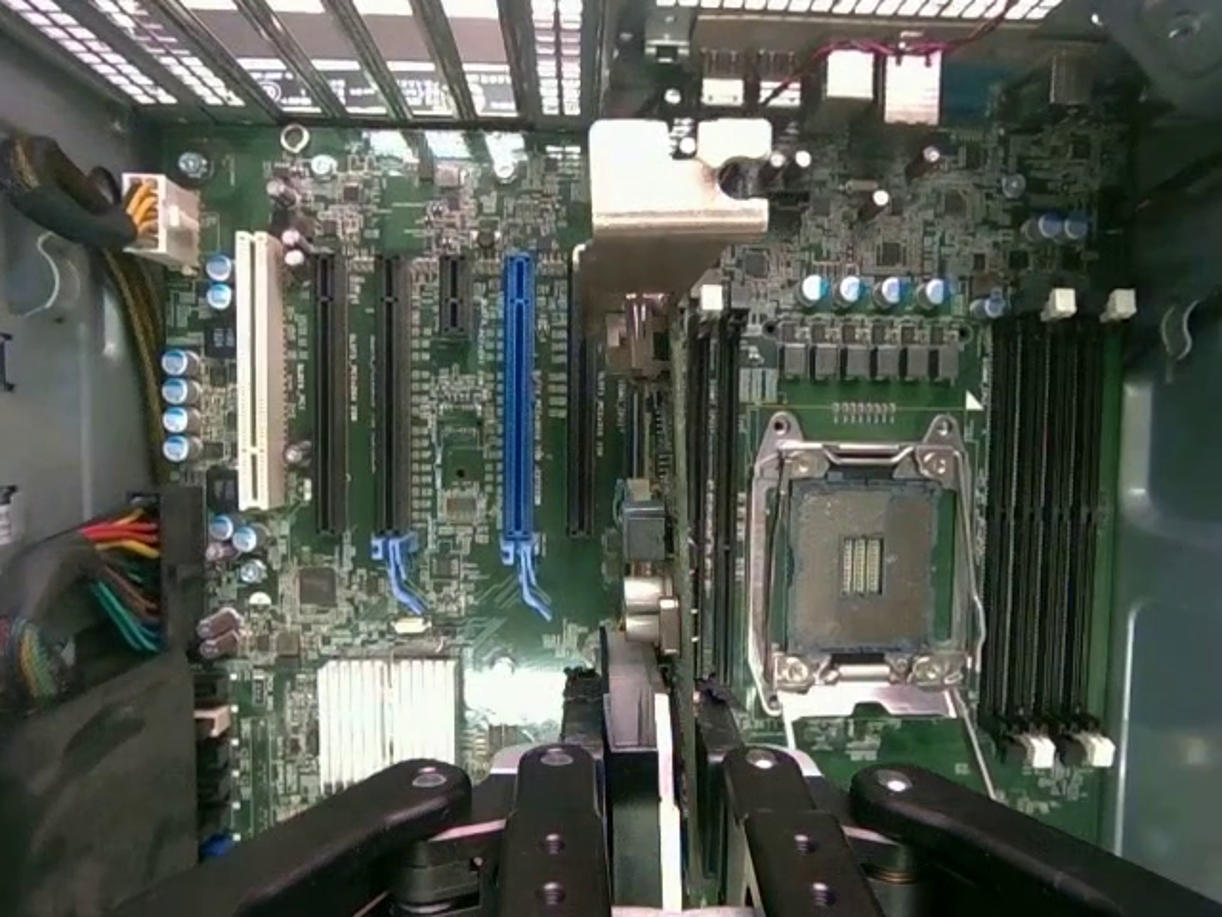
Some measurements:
gripper aperture needed for the CPU socket? A rough figure will do. Spell it out.
Answer: eight centimetres
need distance the motherboard at pixel (417,574) to the CPU socket at pixel (863,597)
A rough figure will do. Spell it out.
Answer: fifteen centimetres
